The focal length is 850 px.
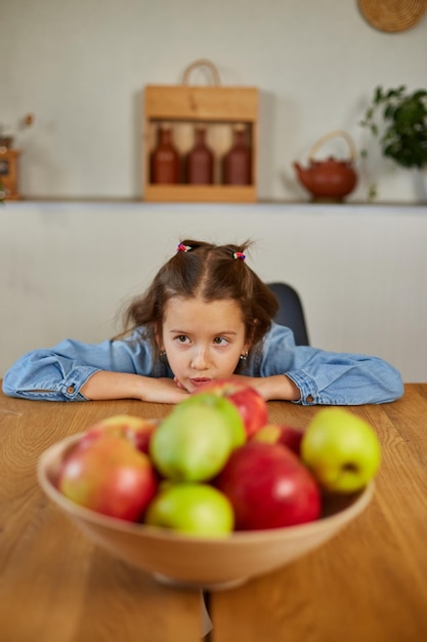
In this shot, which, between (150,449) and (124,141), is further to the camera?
(124,141)

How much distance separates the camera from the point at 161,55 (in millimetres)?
3584

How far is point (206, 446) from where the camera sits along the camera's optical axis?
80 centimetres

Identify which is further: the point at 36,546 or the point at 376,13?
the point at 376,13

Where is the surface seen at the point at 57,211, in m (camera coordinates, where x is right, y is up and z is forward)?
(-0.61, 0.43, 3.34)

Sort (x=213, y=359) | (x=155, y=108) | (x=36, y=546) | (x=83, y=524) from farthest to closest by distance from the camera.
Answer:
(x=155, y=108)
(x=213, y=359)
(x=36, y=546)
(x=83, y=524)

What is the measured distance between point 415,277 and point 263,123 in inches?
36.6

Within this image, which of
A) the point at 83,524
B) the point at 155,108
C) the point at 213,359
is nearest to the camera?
the point at 83,524

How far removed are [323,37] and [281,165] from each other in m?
0.56

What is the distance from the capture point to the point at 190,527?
77 centimetres

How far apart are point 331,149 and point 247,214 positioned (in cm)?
59

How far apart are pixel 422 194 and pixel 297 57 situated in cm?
80

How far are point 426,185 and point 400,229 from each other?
0.44m

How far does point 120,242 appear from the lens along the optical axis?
336cm

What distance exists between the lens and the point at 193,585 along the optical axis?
34.1 inches

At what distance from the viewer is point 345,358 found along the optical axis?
5.78ft

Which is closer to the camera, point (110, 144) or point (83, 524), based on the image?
point (83, 524)

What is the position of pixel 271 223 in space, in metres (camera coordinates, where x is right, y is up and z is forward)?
(0.23, 0.39, 3.38)

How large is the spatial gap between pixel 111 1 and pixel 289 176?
104 cm

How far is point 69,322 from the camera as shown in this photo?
11.2ft

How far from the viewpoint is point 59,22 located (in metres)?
3.53

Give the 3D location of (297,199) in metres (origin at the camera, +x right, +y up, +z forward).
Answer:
(0.37, 0.53, 3.73)

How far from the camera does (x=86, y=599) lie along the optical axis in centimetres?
86
